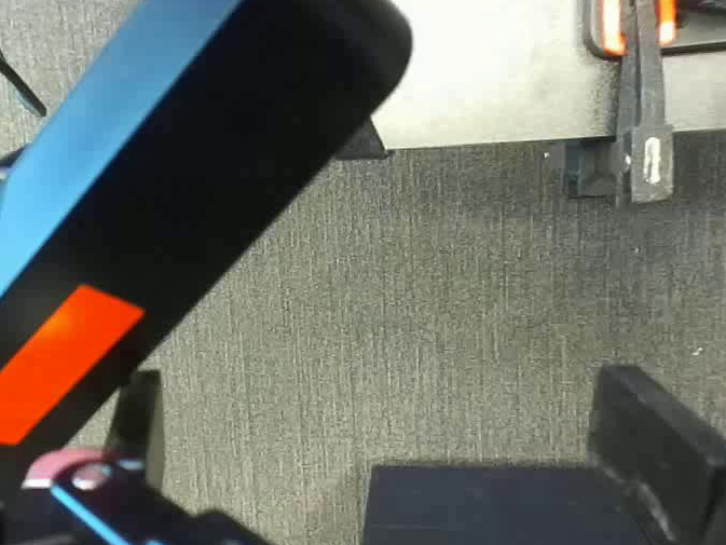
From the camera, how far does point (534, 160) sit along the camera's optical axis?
1.197 m

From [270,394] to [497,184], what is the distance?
1.578 ft

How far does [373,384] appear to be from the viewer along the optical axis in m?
1.266

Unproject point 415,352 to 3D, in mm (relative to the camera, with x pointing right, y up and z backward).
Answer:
(79, -125, -1253)

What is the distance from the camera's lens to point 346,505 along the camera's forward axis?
4.264 ft

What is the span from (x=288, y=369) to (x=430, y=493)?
29.8cm

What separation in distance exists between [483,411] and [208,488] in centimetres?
47.6

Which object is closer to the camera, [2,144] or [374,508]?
[374,508]

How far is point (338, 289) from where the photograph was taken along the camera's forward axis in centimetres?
124.8

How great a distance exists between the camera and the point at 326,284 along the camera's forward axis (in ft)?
4.097

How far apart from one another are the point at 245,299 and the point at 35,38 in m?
0.539

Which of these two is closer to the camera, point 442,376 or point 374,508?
point 374,508

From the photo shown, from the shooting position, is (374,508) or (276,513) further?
(276,513)

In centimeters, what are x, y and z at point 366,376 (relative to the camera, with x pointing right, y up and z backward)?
(0.3, -16.5, -126.5)

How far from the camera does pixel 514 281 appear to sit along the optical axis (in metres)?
1.224

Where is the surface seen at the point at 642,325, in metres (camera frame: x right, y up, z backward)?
(0.398, -0.079, -1.217)

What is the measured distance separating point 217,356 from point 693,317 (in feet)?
2.330

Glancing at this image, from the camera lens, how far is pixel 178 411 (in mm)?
1299

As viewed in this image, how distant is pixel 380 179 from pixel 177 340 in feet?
1.377

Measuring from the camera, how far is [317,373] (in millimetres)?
1271

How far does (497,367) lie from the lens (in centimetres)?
124.4
